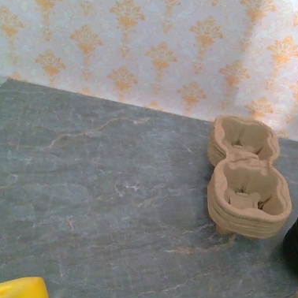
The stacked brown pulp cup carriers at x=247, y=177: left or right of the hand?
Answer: right
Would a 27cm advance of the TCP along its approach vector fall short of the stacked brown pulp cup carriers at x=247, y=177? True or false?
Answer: True.
